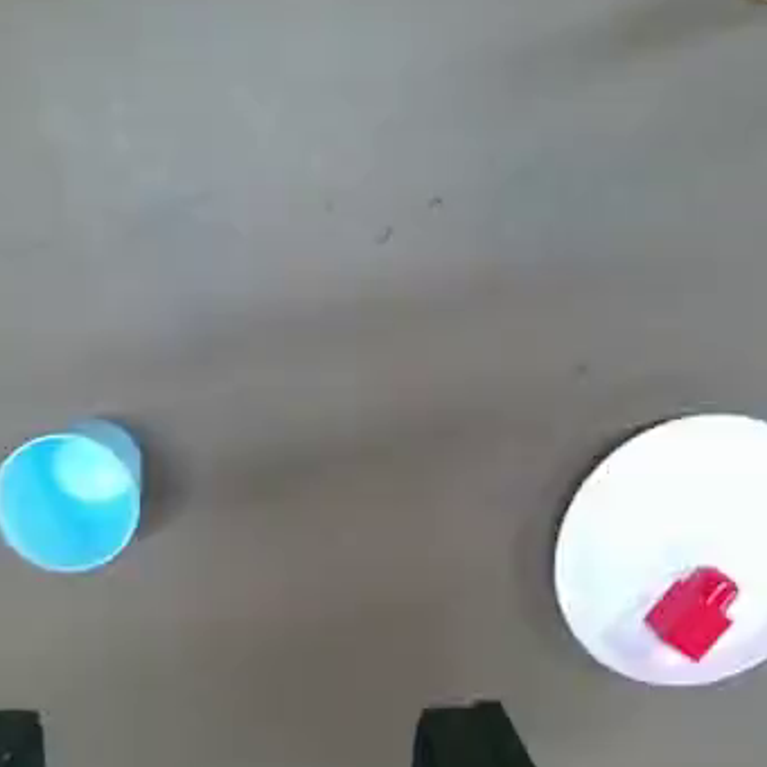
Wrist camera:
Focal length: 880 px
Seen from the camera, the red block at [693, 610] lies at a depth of 55.7 cm.
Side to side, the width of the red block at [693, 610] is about 5.8 cm.
